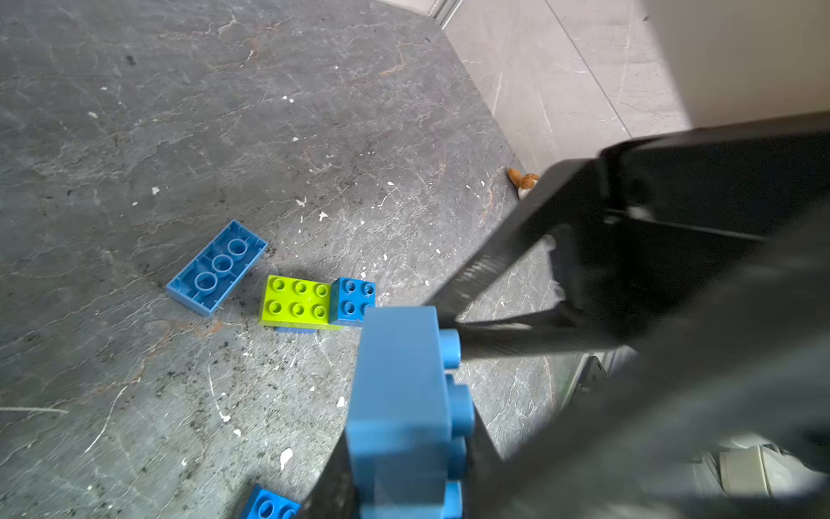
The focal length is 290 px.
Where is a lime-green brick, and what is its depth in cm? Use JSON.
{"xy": [295, 299], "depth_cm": 22.0}
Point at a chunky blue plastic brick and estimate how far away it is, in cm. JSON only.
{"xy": [200, 287], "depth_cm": 20.2}
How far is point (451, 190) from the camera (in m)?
0.45
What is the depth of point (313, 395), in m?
0.24
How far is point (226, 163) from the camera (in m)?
0.27
